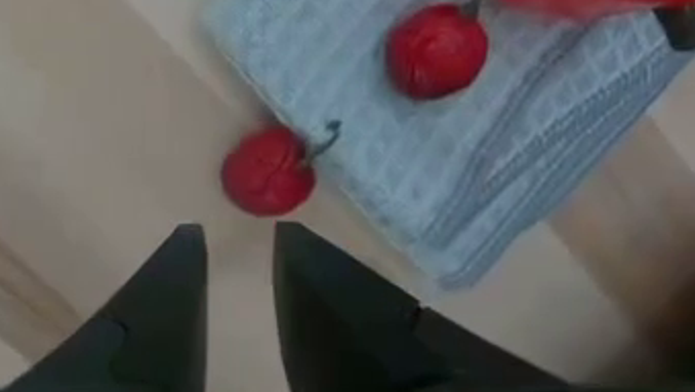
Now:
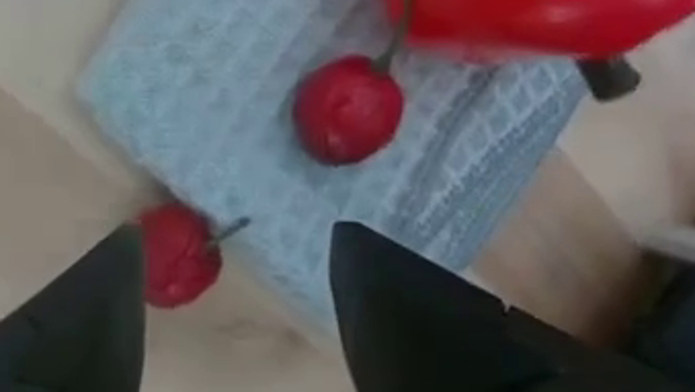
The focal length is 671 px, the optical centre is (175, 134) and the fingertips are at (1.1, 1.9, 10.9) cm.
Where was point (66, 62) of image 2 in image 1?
out of view
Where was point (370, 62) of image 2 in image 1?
[458, 9]
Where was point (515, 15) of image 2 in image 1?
out of view
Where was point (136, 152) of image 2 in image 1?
[246, 74]
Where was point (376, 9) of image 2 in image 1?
out of view
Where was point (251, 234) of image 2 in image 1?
[341, 151]
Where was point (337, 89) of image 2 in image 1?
[426, 29]
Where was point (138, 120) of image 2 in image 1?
[251, 45]
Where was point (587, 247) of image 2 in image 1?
[676, 220]
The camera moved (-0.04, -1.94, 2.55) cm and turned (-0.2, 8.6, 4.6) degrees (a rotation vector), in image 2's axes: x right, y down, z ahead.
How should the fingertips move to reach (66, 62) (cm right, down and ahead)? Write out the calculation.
Match in image 1: out of view, so can't triangulate
Depth by eye: about 14.5 cm
Right of the camera = (x - centre x) * depth / focal length = (66 - 175) * 14.5 / 671 = -2.4 cm
Down from the camera = (y - centre y) * depth / focal length = (62 - 134) * 14.5 / 671 = -1.6 cm
From the fingertips = (right, down, depth) - fingertips = (-2.4, -1.6, 14.5) - (1.1, 1.9, 10.9) = (-3.5, -3.5, 3.6) cm
Between the fingers? no
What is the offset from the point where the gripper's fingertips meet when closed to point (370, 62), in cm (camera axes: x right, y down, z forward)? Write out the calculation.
Match in image 1: (458, 9)
Lens distortion: small
With the camera's turn undone = (458, 9) rotated by (0.2, -8.6, -4.6) degrees = (336, -5)
Shift in y = -5 - 62 = -67 px
Pixels from centre = -5 - 134 = -139 px
Depth = (focal length * move down - pixels from centre * move ahead) / shift = (671 * (-1.94) - (-139) * 2.55) / (-67) = (-1301.74 - (-354.45)) / (-67) = -947.29 / (-67) = 14.1 cm
Right of the camera = (x - centre x) * depth / focal length = (370 - 175) * 14.1 / 671 = 4.1 cm
Down from the camera = (y - centre y) * depth / focal length = (62 - 134) * 14.1 / 671 = -1.5 cm
From the fingertips = (right, down, depth) - fingertips = (4.1, -1.5, 14.1) - (1.1, 1.9, 10.9) = (3.0, -3.4, 3.2) cm
Between the fingers? no
